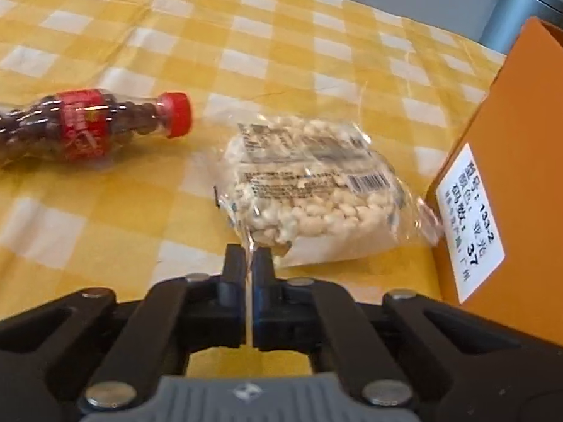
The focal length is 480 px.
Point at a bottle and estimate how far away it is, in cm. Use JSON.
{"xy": [87, 123], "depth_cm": 18.8}
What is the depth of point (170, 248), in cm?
18.1
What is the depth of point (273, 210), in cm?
15.4
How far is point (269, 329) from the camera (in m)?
0.088
